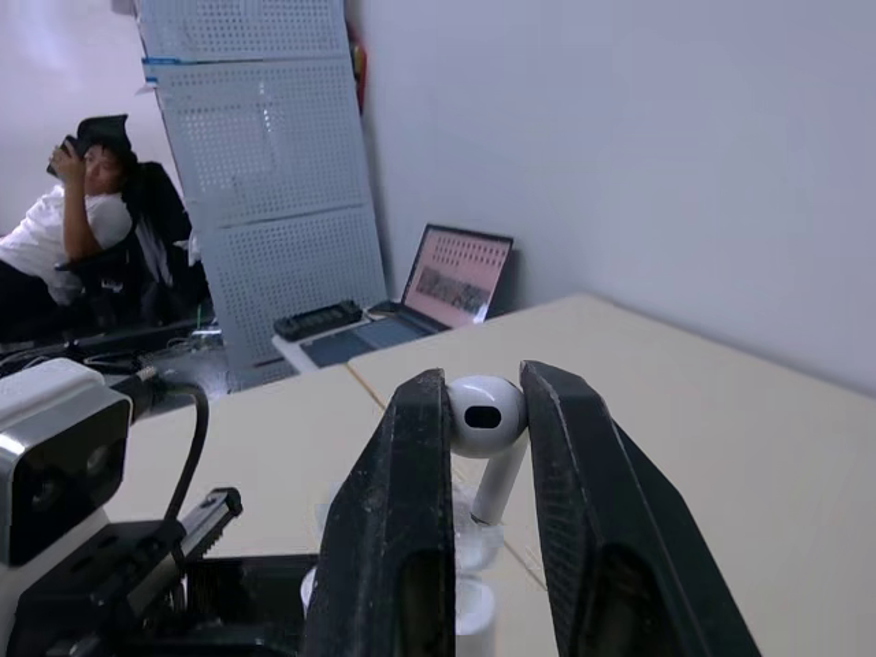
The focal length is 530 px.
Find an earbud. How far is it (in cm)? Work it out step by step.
Location: (487, 404)
Opposite edges: (485, 376), (490, 456)
Size in the image = √((490 - 485)² + (456 - 376)²) = 80 px
True size ≈ 1.4 cm
Distance from the camera = focal length · true size / size in the image = 530 · 1.4 / 80 = 9.3 cm
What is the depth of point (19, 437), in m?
0.133
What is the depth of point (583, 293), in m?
0.839
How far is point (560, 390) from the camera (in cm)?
8.5
